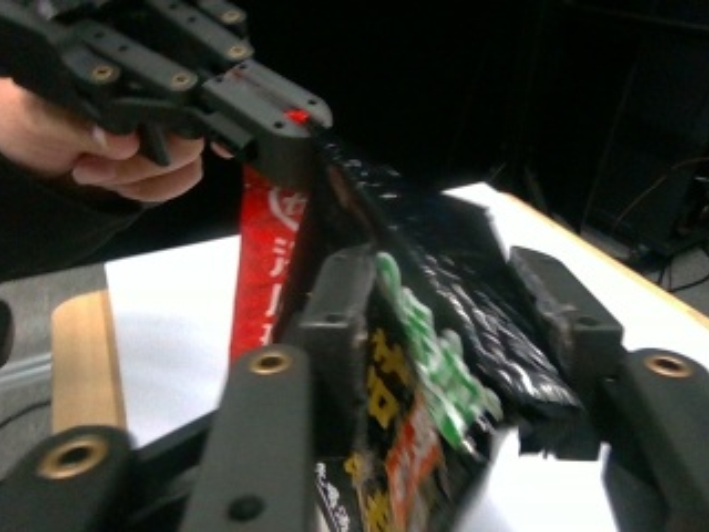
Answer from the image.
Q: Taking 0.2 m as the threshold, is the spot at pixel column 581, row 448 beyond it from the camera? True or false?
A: false
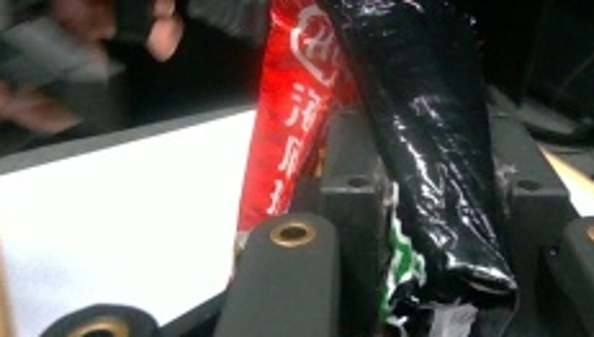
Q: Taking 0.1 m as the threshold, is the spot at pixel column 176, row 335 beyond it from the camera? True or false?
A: false
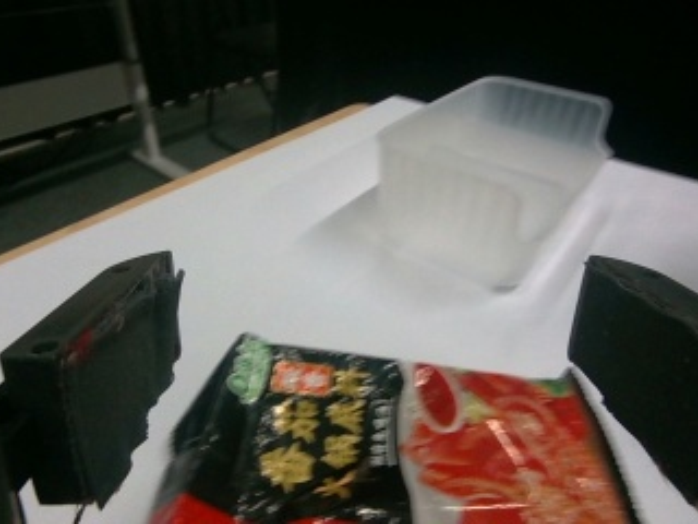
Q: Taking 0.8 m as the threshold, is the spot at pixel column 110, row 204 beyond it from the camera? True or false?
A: true
